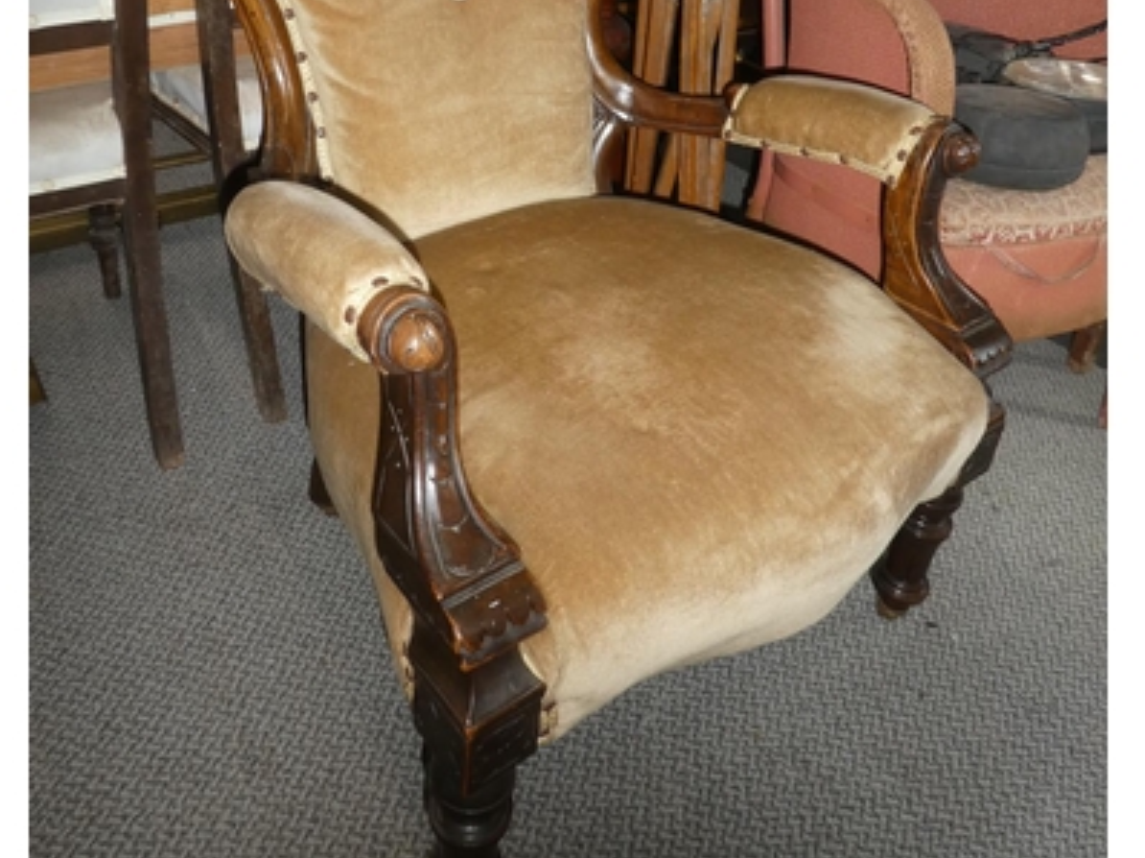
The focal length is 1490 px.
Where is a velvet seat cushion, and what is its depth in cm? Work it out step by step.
Position in the image: (665, 430)
Endpoints: (309, 395), (965, 453)
Size in pixels = √((965 - 309)² + (453 - 395)²) = 659 px
True size ≈ 51.2 cm
Distance = focal length × true size / size in pixels = 1490 × 51.2 / 659 = 115.8 cm
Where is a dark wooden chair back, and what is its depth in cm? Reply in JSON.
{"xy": [99, 15], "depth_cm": 143.8}
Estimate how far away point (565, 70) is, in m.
1.454
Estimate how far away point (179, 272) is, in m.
2.101
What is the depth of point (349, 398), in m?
1.216
